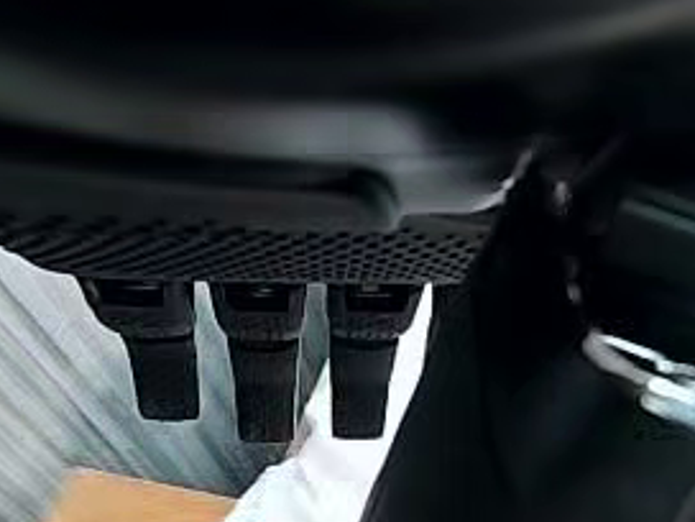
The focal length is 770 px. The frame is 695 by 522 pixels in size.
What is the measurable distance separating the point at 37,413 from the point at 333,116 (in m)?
0.97

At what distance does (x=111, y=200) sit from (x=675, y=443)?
49 mm

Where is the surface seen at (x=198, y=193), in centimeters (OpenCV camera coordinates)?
(-1.2, -0.5, 6.4)

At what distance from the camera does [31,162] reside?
2.49 inches

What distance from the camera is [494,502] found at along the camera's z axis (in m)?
0.06

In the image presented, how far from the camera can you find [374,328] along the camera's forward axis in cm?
14.7

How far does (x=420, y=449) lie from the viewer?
6.5 cm

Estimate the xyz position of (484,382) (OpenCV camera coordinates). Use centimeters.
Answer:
(1.1, 1.0, 6.1)

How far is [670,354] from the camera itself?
6.0cm

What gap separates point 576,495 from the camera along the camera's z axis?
0.190 ft

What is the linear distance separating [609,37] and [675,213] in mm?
13

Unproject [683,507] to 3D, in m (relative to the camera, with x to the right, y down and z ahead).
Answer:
(0.026, 0.019, 0.057)

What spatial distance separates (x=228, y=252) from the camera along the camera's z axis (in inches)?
3.39

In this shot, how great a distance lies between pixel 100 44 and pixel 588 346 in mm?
42

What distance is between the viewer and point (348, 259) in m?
0.09

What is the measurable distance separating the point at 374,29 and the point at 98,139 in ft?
0.07

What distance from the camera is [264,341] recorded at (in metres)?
0.14
